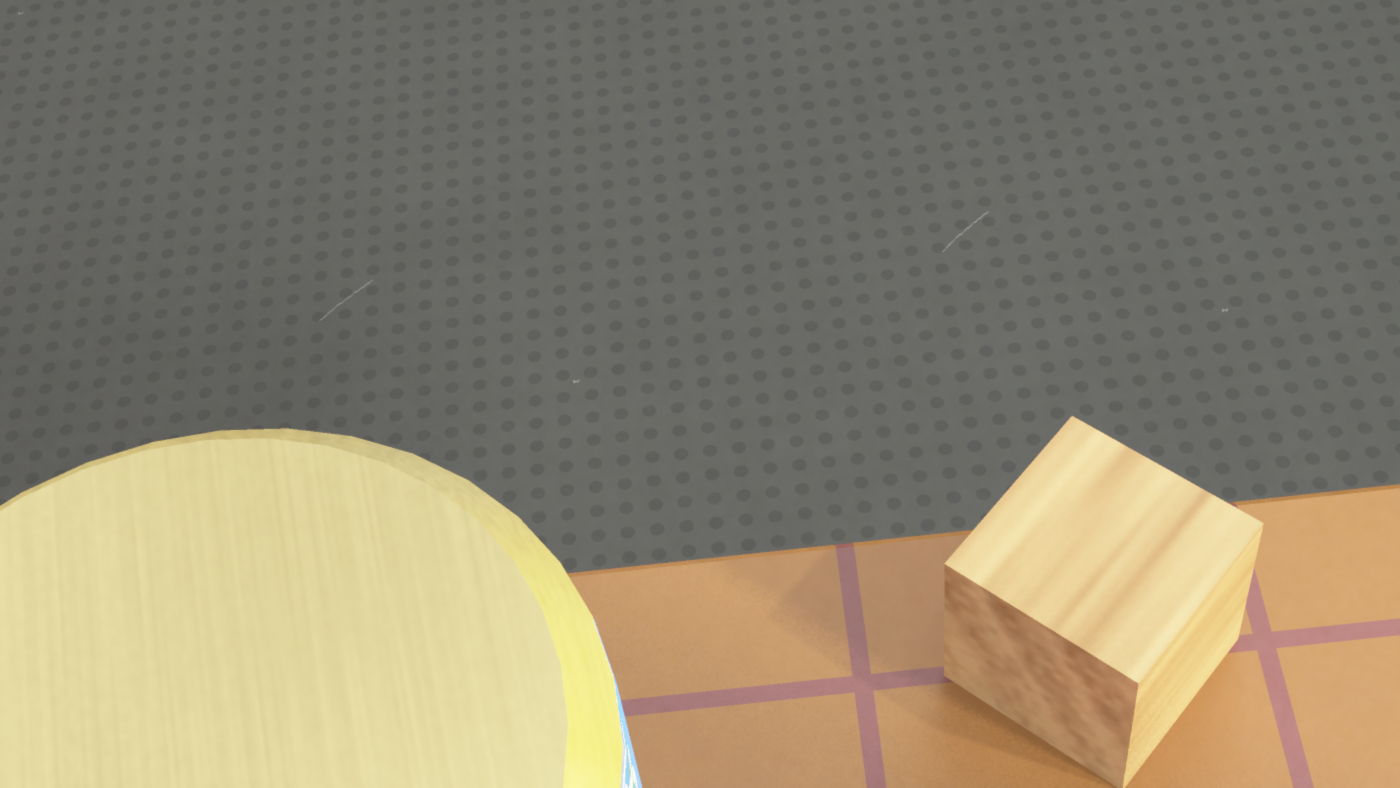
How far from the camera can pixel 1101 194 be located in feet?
3.928

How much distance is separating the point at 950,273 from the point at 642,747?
89.7 cm

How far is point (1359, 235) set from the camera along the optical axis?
1162 mm

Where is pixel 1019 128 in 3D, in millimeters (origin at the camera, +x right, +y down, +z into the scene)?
(187, -155, 1234)

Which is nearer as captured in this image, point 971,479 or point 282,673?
point 282,673

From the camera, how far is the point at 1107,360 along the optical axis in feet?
3.695

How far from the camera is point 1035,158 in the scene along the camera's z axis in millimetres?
1218

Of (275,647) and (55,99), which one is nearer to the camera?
(275,647)

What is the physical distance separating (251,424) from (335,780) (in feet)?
3.294

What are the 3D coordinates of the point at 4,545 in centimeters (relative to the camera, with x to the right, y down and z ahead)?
(-6.2, 1.4, 18.9)

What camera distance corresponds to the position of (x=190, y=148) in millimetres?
1286

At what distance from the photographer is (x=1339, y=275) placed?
1.147 m

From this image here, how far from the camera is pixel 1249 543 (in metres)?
0.272

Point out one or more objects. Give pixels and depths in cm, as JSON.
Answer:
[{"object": "block", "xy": [1097, 599], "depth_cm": 26.8}]

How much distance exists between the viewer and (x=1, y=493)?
3.737ft

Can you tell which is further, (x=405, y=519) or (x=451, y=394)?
(x=451, y=394)

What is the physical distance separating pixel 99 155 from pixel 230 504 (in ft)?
3.797

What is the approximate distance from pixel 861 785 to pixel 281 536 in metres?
0.124
